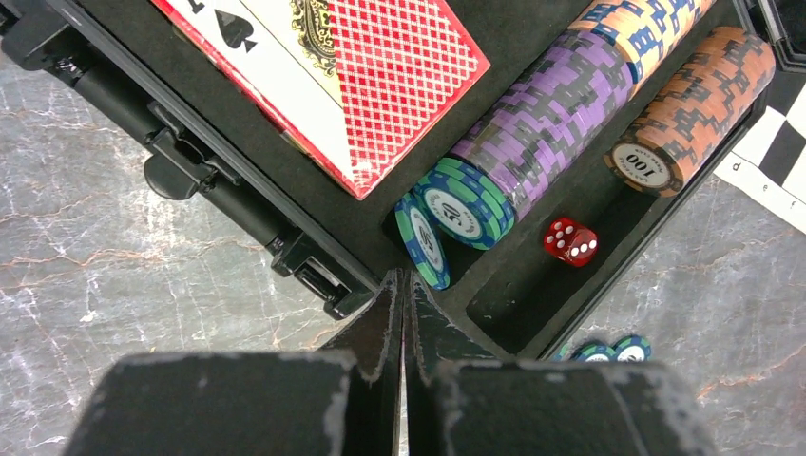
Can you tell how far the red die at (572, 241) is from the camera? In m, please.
0.188 m
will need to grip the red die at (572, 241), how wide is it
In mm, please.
22 mm
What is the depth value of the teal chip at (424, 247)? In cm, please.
14.9 cm
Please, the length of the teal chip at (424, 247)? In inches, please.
1.5 in
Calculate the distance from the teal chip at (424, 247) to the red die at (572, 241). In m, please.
0.080 m
